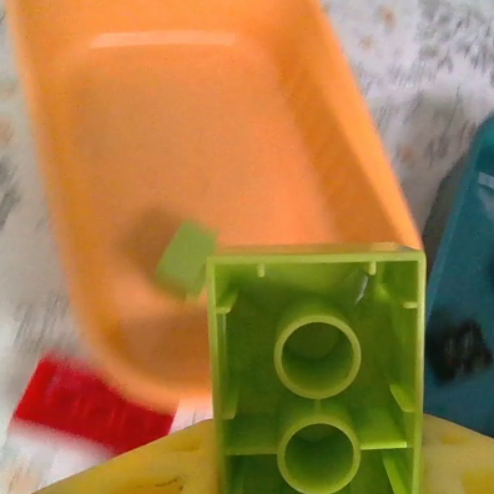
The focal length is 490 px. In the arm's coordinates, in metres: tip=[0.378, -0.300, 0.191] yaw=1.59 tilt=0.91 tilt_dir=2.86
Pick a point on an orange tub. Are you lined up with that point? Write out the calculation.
Orange tub: pixel (191, 90)
Spot straight below the gripper: (320, 444)
Offset right in the image: about -0.024 m
Offset up in the image: about 0.218 m
Image right, in the arm's axes = (cos(yaw), sin(yaw)) = (cos(1.59), sin(1.59)) = (-0.019, 1.000)
Image up, in the arm's axes = (-sin(yaw), cos(yaw)) = (-1.000, -0.019)
Move = offset right * image right + offset up * image up = -0.024 * (-0.019, 1.000) + 0.218 * (-1.000, -0.019) = (-0.218, -0.028) m
New position = tip + move = (0.378, -0.300) + (-0.218, -0.028) = (0.160, -0.328) m
Length of the move = sqrt((-0.218)^2 + (-0.028)^2) = 0.220 m
Lined up (within 0.02 m)? 0.220 >= 0.02, so no
